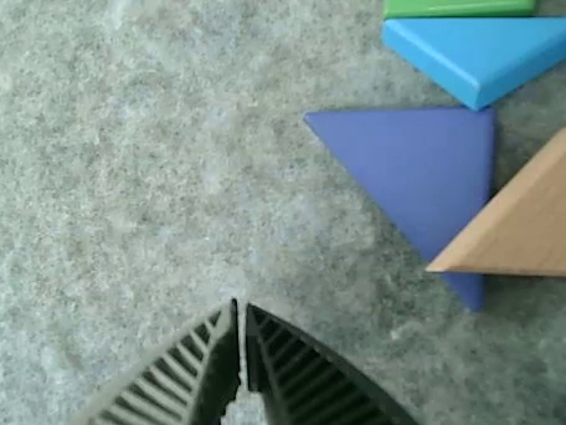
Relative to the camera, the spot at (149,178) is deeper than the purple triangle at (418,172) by 22 mm.
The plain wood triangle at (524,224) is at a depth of 115 mm.
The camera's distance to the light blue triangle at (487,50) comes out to 123 mm.
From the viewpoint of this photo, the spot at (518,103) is 130 mm away.
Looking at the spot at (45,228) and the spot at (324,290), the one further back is the spot at (45,228).
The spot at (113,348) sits 146 mm from the camera.
